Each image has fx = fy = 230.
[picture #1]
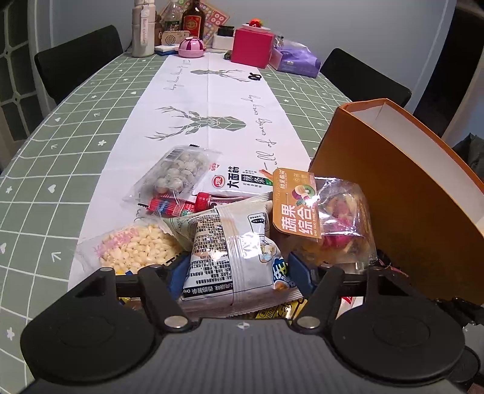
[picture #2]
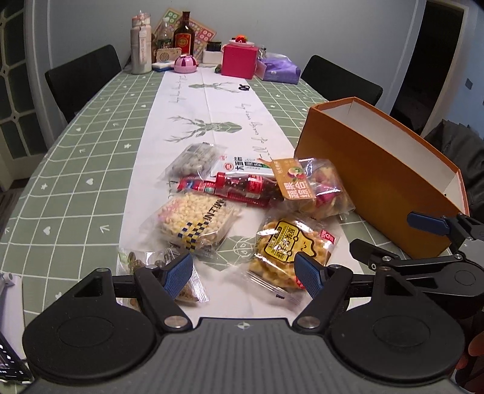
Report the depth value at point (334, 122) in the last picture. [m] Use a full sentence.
Along the camera's viewing axis, point (334, 122) in the last picture is 0.281 metres out.

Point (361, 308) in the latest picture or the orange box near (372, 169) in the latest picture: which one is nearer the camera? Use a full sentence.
Measured from the camera, the closer of point (361, 308) in the latest picture and the orange box near (372, 169) in the latest picture is point (361, 308) in the latest picture.

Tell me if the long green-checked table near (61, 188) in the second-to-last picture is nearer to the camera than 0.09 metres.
no

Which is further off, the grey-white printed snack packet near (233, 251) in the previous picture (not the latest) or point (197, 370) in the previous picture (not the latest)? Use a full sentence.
Of the grey-white printed snack packet near (233, 251) in the previous picture (not the latest) and point (197, 370) in the previous picture (not the latest), the more distant from the viewpoint is the grey-white printed snack packet near (233, 251) in the previous picture (not the latest).

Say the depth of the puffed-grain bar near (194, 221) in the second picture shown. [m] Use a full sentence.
The camera is separated from the puffed-grain bar near (194, 221) in the second picture shown by 0.234 metres.

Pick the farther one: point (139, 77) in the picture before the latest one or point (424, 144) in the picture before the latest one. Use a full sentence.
Between point (139, 77) in the picture before the latest one and point (424, 144) in the picture before the latest one, the object deeper in the scene is point (139, 77) in the picture before the latest one.

